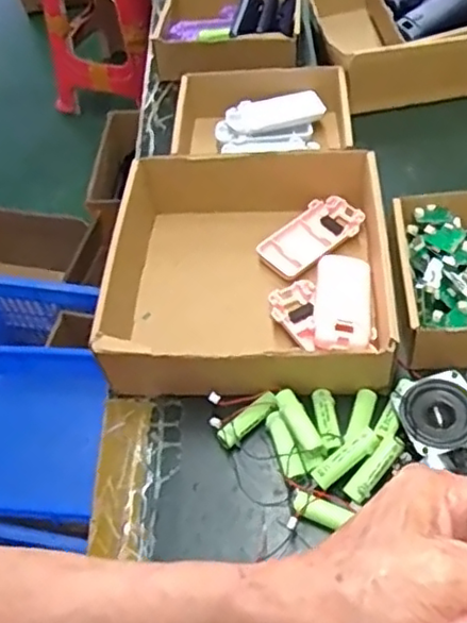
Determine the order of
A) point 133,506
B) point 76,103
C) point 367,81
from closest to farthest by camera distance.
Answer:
point 133,506 < point 367,81 < point 76,103

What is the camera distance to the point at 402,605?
268 mm

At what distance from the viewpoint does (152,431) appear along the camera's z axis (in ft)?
1.590

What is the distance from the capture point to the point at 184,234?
0.598 m

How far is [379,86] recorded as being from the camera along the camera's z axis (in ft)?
2.100

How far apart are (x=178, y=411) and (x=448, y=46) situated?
0.434 meters

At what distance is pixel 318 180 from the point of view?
578 millimetres

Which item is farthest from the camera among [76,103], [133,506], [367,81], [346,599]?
[76,103]

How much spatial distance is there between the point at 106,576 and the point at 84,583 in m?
0.010

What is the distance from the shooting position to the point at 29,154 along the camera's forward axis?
5.874 feet

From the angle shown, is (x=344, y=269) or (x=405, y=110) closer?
(x=344, y=269)

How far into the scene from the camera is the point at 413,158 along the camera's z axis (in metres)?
0.623

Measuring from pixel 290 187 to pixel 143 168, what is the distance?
0.131 m

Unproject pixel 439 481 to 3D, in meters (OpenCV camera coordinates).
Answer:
(0.093, 0.076, 0.302)

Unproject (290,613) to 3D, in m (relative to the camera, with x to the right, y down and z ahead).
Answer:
(0.024, 0.125, 0.281)

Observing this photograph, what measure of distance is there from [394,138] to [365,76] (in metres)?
0.067

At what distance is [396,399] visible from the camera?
1.515ft

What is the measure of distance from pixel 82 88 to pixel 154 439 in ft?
4.859

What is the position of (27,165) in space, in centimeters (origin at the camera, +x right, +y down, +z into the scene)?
(-56.1, -40.1, 180.0)

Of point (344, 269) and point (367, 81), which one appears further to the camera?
point (367, 81)

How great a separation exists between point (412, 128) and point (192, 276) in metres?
0.276

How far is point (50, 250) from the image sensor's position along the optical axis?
130.8cm

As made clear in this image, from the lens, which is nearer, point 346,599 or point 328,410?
point 346,599
